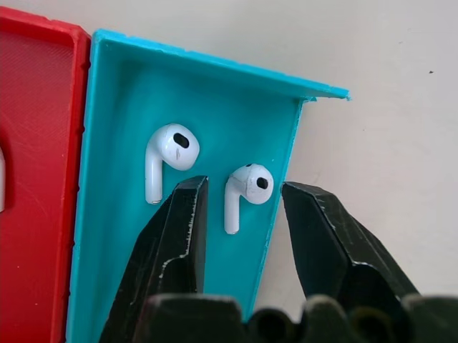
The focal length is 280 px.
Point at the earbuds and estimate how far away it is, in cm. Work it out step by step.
Pixel: (247, 187)
Edge pixels: (224, 213), (267, 169)
Size in the image = sqrt((267 - 224)^2 + (213 - 169)^2) = 62 px
Actual size ≈ 2.6 cm
Distance = focal length * actual size / size in the image = 280 * 2.6 / 62 = 11.7 cm
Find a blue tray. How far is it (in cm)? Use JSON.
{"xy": [128, 128], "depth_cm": 10.8}
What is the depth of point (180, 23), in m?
0.10
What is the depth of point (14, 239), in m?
0.11
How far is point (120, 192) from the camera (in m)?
0.11
